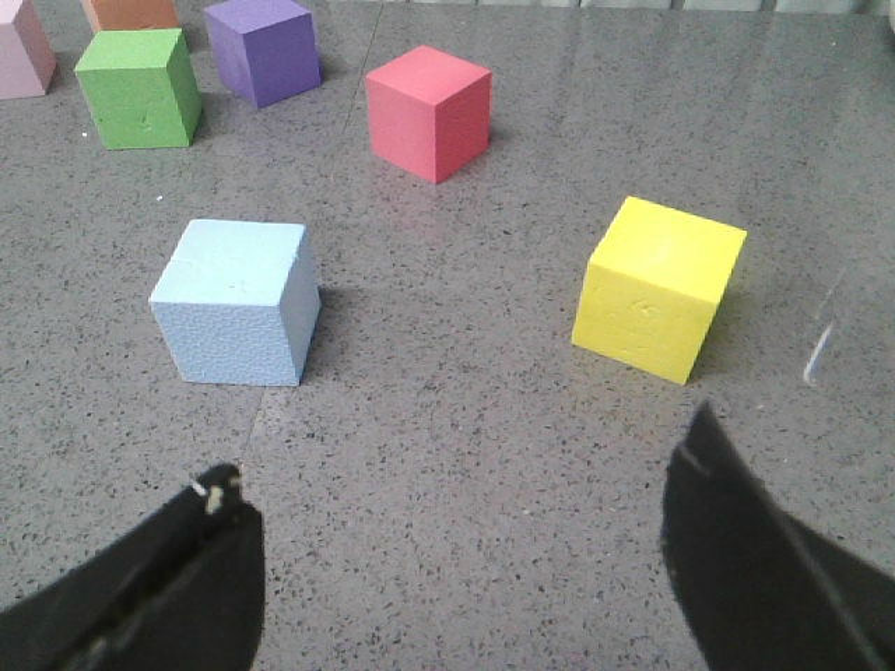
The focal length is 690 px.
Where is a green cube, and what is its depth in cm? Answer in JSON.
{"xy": [134, 73], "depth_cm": 46.2}
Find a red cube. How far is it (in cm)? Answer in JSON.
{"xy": [427, 97], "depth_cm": 43.9}
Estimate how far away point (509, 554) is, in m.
0.290
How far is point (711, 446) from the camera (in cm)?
21.4
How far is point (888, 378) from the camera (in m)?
0.356
